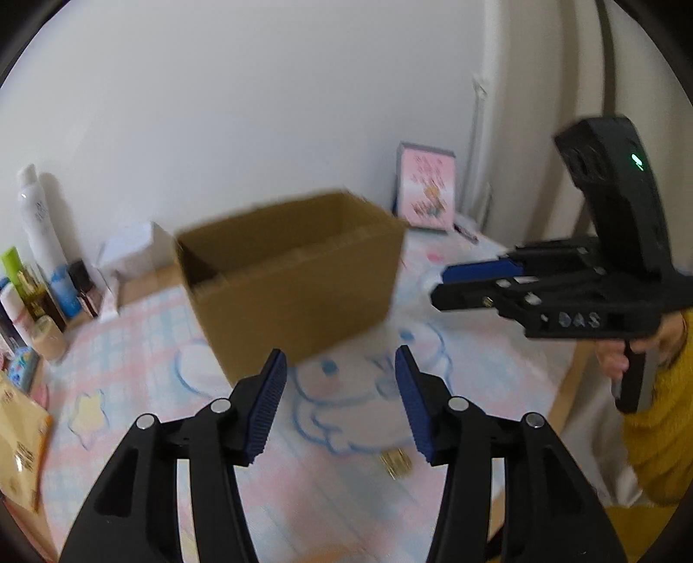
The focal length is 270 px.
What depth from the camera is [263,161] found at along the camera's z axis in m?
0.379

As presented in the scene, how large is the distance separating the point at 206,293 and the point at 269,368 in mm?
66

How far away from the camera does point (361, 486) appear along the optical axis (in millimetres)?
149

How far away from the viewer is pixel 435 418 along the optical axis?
7.1 cm

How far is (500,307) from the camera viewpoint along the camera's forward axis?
0.124 metres

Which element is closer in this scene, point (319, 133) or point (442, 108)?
point (319, 133)

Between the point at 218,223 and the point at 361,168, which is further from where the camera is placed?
the point at 361,168

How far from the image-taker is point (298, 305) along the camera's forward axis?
186mm

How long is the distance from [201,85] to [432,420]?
43.9cm

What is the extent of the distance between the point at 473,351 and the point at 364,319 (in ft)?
0.411

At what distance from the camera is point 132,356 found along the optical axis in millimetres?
214

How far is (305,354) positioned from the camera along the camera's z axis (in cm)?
22.7

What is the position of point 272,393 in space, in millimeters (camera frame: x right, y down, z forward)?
(-27, 40, 95)

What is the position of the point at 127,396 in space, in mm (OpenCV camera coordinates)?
(-205, 102, 177)

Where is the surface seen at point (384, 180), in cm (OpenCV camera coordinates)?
(9.4, -23.8, 53.9)

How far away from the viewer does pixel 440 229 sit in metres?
0.457

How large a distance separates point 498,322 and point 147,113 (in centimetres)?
54.8

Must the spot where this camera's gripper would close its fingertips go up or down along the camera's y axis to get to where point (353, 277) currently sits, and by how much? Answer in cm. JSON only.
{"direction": "up", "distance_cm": 4.5}

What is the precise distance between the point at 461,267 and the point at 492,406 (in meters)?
0.138

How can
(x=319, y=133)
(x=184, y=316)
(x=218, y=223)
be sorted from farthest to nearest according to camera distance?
1. (x=319, y=133)
2. (x=184, y=316)
3. (x=218, y=223)

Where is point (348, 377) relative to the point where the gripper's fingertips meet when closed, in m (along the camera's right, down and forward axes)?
(0.006, 0.043, 0.096)

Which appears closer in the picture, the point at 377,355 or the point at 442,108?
the point at 377,355

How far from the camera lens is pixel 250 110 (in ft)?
1.044

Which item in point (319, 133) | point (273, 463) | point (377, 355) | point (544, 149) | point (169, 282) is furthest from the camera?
point (544, 149)

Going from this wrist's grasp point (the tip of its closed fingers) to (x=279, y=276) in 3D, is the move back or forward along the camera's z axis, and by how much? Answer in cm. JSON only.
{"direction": "forward", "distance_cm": 3.0}

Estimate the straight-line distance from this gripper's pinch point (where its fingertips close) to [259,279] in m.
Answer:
0.068

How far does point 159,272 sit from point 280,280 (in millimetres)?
308
